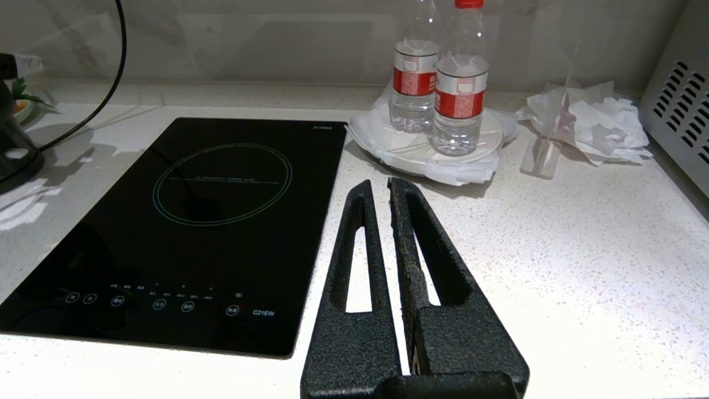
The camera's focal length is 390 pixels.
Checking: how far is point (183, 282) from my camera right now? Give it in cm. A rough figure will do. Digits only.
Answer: 41
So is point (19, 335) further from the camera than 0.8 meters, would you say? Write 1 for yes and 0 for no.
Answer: 0
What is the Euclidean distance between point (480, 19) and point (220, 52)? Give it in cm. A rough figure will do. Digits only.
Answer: 45
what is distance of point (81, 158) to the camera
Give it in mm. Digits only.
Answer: 612
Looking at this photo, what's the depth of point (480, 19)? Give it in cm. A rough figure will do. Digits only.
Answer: 44
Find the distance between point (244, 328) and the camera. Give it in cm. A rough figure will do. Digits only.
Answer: 37
